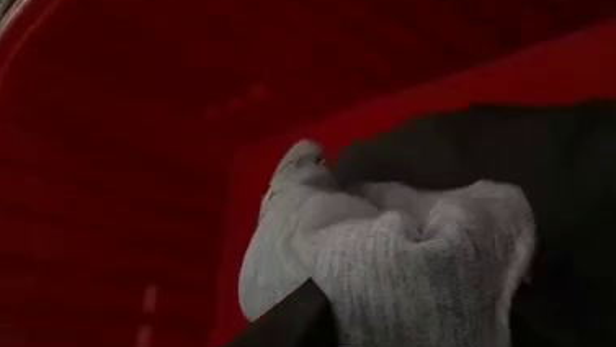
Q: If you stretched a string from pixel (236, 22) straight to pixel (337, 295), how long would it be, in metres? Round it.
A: Somewhere around 0.25 m.
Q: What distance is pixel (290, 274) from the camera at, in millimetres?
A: Pixel (290, 274) sits about 108 mm away.
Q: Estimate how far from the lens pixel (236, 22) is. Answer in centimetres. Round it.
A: 32 cm from the camera.
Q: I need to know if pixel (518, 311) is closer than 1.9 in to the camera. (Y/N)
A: N
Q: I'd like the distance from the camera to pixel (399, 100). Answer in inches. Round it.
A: Close to 15 in.
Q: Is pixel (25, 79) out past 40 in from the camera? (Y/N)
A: N
